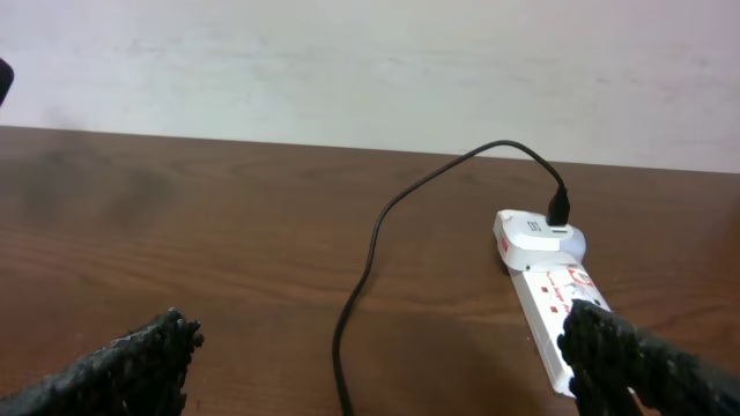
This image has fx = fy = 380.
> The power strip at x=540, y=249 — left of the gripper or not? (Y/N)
N
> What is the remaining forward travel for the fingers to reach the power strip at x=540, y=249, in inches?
8.0 in
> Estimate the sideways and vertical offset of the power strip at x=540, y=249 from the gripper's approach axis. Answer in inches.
5.8 in to the right, 3.7 in down
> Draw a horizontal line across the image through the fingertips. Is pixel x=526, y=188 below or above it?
above
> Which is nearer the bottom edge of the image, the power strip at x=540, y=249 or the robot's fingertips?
the robot's fingertips
